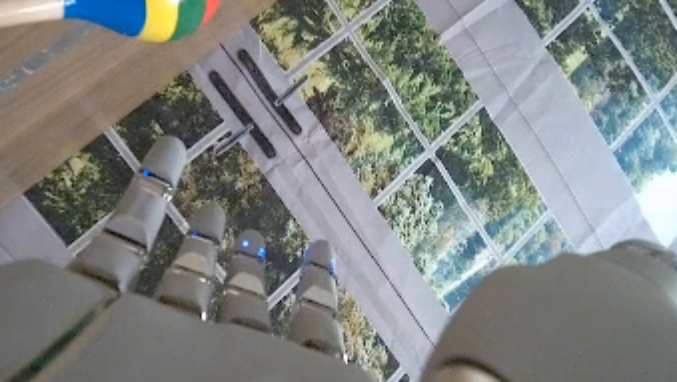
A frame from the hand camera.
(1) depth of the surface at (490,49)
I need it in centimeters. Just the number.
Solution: 72
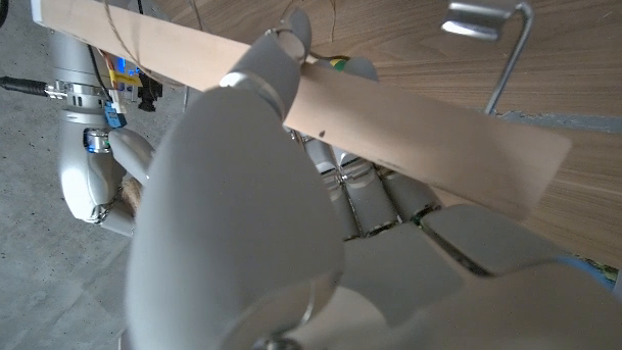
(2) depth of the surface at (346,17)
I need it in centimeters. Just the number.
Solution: 34
